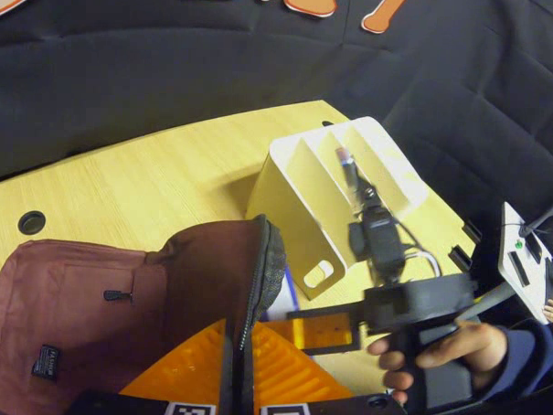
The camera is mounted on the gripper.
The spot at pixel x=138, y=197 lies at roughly 458 mm from the camera.
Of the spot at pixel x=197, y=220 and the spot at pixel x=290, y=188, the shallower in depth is the spot at pixel x=290, y=188.
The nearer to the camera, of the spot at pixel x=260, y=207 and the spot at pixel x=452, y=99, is the spot at pixel x=260, y=207.
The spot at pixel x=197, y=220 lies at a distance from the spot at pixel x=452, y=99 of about 1084 mm.
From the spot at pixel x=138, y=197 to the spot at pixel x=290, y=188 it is 265 mm.
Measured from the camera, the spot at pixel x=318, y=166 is 431 mm away.
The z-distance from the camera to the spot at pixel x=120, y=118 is 447 mm.
